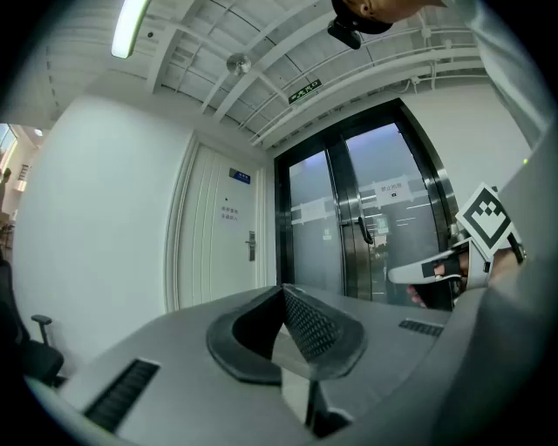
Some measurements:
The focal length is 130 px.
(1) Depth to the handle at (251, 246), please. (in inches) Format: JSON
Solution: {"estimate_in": 57.2}
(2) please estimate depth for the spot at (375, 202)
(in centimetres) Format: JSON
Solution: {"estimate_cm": 108.8}
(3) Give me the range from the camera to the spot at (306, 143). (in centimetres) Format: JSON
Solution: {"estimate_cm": 166.7}
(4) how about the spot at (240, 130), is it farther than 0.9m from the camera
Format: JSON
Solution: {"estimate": true}
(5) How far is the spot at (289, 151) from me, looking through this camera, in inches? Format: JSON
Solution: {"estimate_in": 72.8}
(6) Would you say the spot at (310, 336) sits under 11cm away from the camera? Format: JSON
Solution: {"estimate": true}
